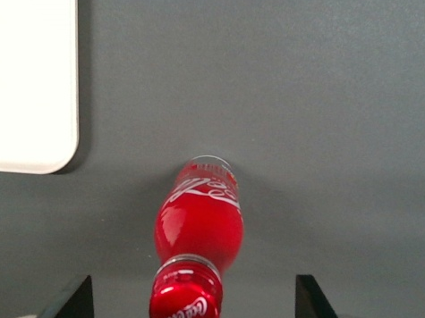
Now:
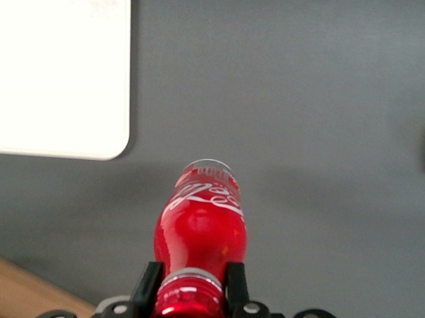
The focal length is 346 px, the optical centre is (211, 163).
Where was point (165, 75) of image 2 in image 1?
[129, 41]
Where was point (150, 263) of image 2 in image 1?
on the gripper
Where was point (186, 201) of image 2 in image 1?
moved
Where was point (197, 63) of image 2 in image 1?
[178, 22]
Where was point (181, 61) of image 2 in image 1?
[153, 19]
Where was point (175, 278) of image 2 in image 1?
moved
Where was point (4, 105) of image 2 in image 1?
out of view
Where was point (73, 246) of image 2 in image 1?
[2, 301]
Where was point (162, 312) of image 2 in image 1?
moved
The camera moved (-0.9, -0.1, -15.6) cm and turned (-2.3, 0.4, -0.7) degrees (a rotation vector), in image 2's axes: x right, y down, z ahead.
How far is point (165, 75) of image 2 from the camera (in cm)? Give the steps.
In image 1: (129, 41)
Lens distortion: small
Corrected for the turn = (129, 41) rotated by (2.3, -0.4, 0.7) degrees = (127, 24)
Parallax in y = 24 - 75 = -51 px
Pixels from centre = 24 - 163 = -139 px
Depth = (focal length * move down - pixels from centre * move ahead) / parallax = (346 * (-0.1) - (-139) * (-15.6)) / (-51) = (-34.6 - 2168.4) / (-51) = -2203 / (-51) = 43.2 cm
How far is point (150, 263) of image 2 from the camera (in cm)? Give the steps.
In image 1: it moves with the camera, so can't triangulate
Depth: about 14.9 cm
